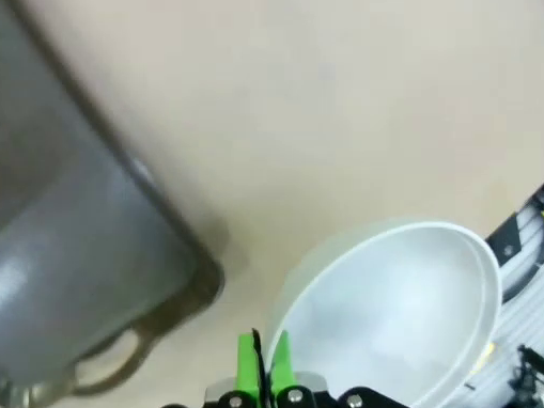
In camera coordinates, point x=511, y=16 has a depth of 12.2 inches.
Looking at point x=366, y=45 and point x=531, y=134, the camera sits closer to point x=366, y=45.
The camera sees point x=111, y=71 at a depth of 10.5 inches.
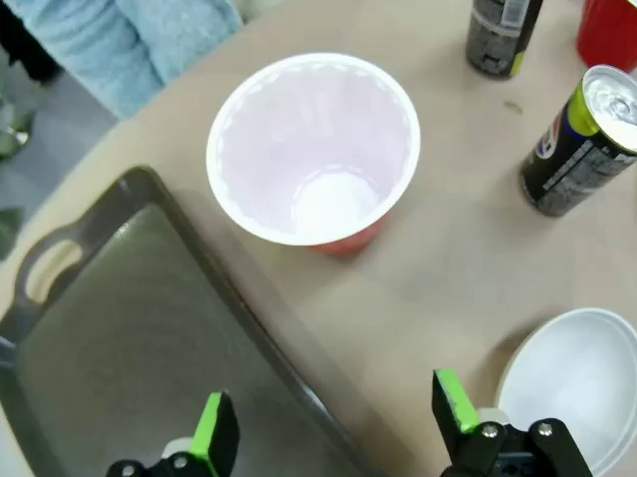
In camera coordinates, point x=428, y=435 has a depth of 8.4 inches.
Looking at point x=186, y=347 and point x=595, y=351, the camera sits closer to point x=595, y=351.
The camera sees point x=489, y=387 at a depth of 8.4 inches.
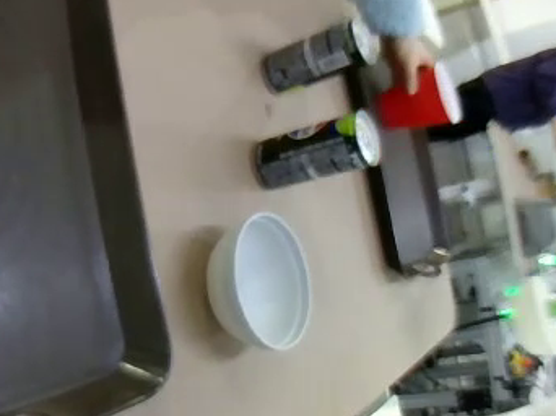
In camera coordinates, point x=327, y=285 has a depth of 26.0 inches.
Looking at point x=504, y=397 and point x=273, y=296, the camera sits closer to point x=273, y=296.
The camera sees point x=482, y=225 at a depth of 108.6 inches.
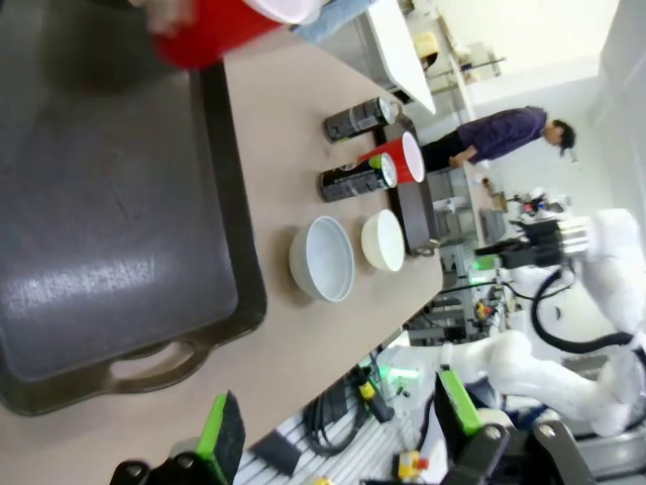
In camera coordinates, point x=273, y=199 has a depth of 18.5 inches.
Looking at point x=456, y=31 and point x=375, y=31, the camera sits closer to point x=375, y=31.
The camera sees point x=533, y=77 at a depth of 122.3 inches.
